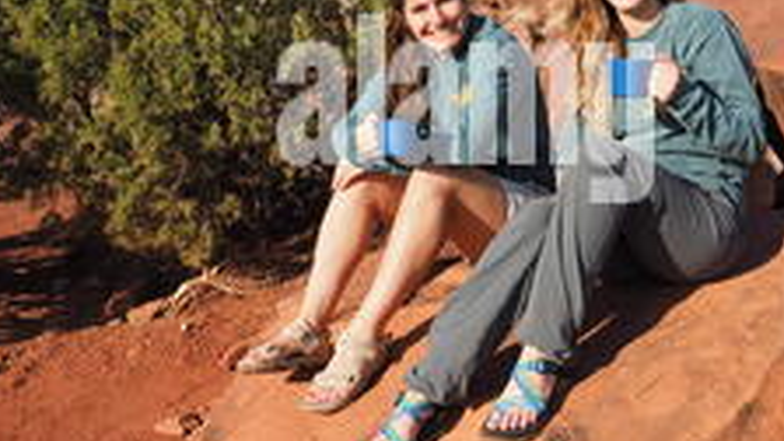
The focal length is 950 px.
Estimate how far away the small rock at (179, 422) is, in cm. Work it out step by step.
Endpoints: (154, 431), (205, 419)
Physical size ~ 22.4 cm
Size in pixels = sqrt((205 - 154)**2 + (431 - 419)**2) = 52 px
Depth = focal length * physical size / size in pixels = 950 * 22.4 / 52 = 409.2 cm
